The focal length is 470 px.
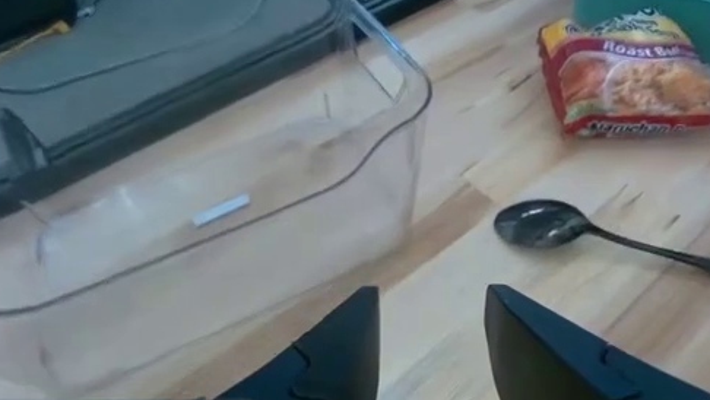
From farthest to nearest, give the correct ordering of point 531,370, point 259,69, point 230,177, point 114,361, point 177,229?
point 259,69, point 230,177, point 177,229, point 114,361, point 531,370

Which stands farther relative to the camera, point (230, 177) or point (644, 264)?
point (230, 177)

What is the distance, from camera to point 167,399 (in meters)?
0.251

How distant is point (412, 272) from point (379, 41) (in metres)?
0.134

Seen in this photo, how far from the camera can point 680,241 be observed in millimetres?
271

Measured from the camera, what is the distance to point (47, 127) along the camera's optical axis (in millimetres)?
352

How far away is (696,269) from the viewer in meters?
0.257

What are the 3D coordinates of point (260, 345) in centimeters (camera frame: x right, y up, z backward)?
(-5.2, -8.1, -26.4)

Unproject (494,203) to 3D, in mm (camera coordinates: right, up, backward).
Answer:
(93, -2, -309)

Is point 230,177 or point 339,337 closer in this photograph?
point 339,337

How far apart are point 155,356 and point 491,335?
0.223m

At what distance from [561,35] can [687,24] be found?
102 mm

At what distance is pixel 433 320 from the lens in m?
0.260

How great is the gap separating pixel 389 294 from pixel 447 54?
0.815 feet

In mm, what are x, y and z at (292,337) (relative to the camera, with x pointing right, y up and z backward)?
(-34, -77, -265)

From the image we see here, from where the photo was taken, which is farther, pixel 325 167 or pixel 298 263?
pixel 325 167

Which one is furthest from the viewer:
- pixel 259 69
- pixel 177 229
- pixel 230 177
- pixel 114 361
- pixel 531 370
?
pixel 259 69

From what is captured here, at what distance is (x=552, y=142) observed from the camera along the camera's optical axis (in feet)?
1.111

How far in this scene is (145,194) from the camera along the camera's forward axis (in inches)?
13.92

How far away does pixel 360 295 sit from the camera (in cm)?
9.9

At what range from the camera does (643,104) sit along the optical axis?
30.6 cm

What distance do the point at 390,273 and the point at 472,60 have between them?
0.230 meters

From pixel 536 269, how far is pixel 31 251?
32.8cm
